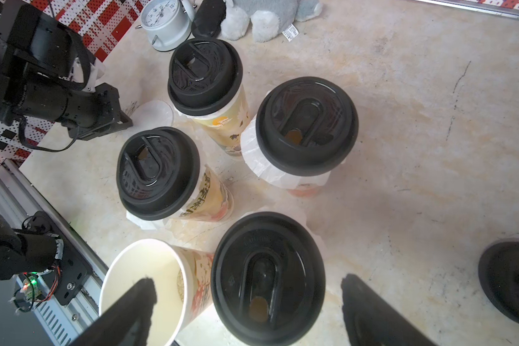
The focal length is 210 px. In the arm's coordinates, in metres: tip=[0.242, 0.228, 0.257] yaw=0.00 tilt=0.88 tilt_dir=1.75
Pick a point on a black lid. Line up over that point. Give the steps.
Black lid: pixel (158, 160)
Where the gripper would land: (265, 286)
Offset right in the picture ≈ -0.098 m
Offset up in the picture ≈ 0.099 m
Picture right, in the arm's axes = (cos(yaw), sin(yaw)) = (cos(0.00), sin(0.00)) = (1.000, 0.000)
Picture up, in the arm's axes = (-sin(yaw), cos(yaw)) = (0.000, 1.000)
Move = offset right × picture right + offset up × picture up = -0.098 × (1.000, 0.000) + 0.099 × (0.000, 1.000) = (-0.098, 0.099) m
Goal = tip + move = (0.242, 0.228) + (-0.098, 0.099) = (0.144, 0.327) m
Distance to move = √((-0.098)² + 0.099²) = 0.139 m
Lined up already (within 0.02 m)? 0.139 ≥ 0.02, so no
